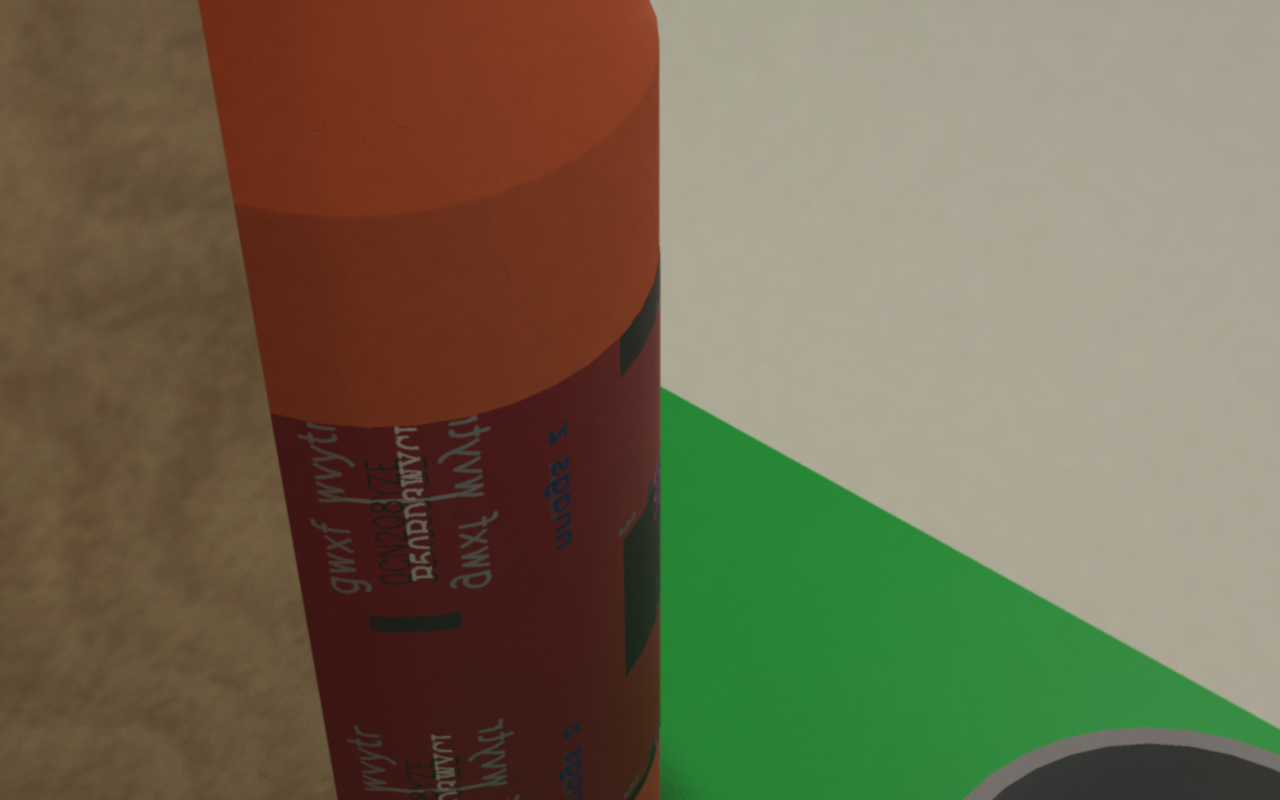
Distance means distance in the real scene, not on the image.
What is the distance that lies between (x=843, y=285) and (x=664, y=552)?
1263 millimetres

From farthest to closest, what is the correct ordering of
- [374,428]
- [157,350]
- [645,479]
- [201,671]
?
1. [645,479]
2. [374,428]
3. [201,671]
4. [157,350]

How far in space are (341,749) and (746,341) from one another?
1.343 metres

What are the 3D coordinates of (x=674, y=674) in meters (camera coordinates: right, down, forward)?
(0.007, 0.058, 0.442)

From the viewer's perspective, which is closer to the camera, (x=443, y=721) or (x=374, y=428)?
(x=374, y=428)

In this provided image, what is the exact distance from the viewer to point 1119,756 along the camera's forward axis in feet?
1.023

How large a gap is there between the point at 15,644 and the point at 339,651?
0.344 feet

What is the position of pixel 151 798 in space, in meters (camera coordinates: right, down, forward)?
(-0.055, 0.045, 0.237)

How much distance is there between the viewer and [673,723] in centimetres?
43.2

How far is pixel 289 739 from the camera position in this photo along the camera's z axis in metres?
0.244

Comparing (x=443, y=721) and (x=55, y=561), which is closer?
(x=55, y=561)

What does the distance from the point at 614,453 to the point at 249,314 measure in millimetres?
110

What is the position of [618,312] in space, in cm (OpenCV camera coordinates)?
(-0.3, -1.2, 29.0)

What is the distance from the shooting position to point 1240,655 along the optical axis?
4.674 feet

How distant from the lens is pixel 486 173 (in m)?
0.257

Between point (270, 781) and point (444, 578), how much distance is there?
0.060 metres

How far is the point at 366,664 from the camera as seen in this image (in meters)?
0.314

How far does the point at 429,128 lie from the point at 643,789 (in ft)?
0.523

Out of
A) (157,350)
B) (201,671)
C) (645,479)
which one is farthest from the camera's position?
(645,479)

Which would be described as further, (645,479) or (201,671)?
(645,479)

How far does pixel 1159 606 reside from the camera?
1.457 m

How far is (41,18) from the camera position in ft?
0.563

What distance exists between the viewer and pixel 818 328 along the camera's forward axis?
1.675 metres
